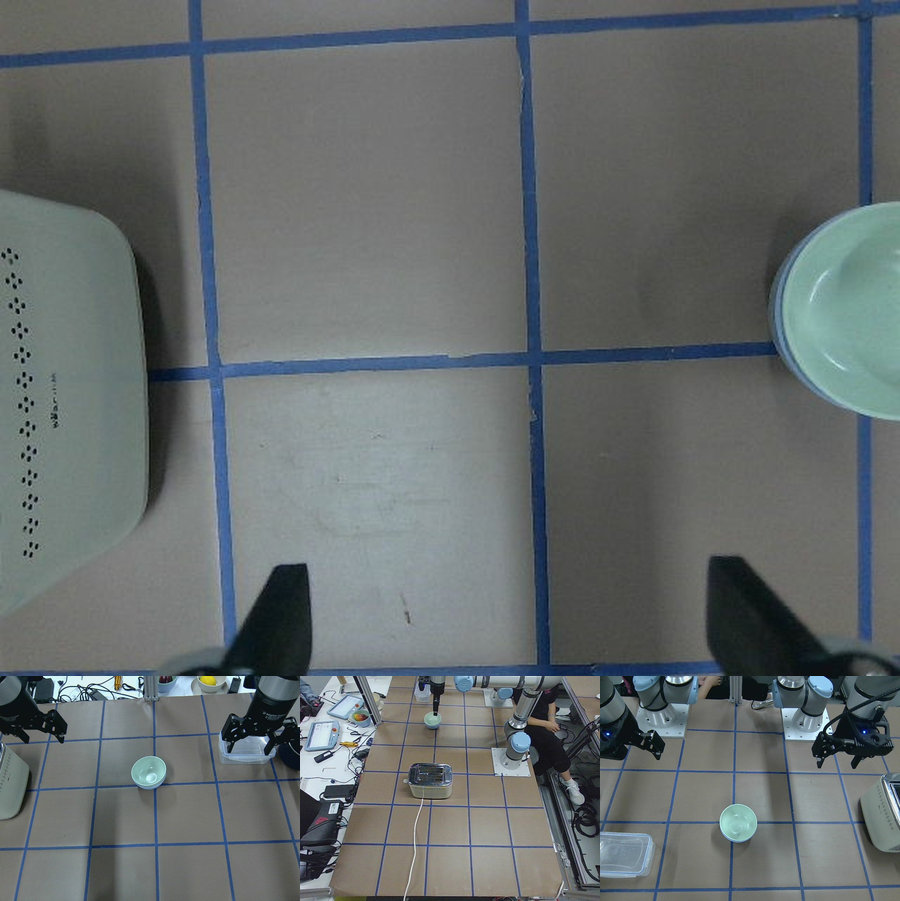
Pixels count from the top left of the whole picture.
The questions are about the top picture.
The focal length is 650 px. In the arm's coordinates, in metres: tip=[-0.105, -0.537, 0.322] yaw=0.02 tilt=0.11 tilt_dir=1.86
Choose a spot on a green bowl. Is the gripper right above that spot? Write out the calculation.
Green bowl: pixel (844, 310)
Going straight down, the gripper lands at: (488, 414)
Gap right in the picture ≈ 0.255 m
Gap up in the picture ≈ 0.073 m
Picture right, in the arm's axes = (cos(yaw), sin(yaw)) = (cos(0.02), sin(0.02)) = (1.000, 0.020)
Picture up, in the arm's axes = (-sin(yaw), cos(yaw)) = (-0.020, 1.000)
Move = gap right × picture right + gap up × picture up = 0.255 × (1.000, 0.020) + 0.073 × (-0.020, 1.000) = (0.254, 0.078) m
Goal = tip + move = (-0.105, -0.537) + (0.254, 0.078) = (0.149, -0.459) m
Length of the move = √(0.254² + 0.078²) = 0.266 m
Lined up (within 0.02 m)? 0.266 ≥ 0.02, so no
